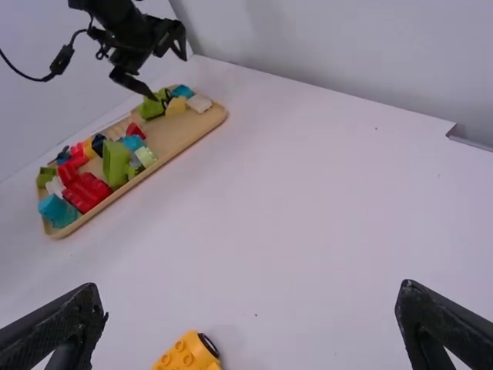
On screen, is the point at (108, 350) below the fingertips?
Yes
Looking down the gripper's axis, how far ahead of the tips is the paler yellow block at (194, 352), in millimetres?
103 millimetres
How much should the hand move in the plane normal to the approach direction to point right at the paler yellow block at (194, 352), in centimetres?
Left 4.8 centimetres; down 17.1 centimetres
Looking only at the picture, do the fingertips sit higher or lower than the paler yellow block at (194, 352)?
Higher
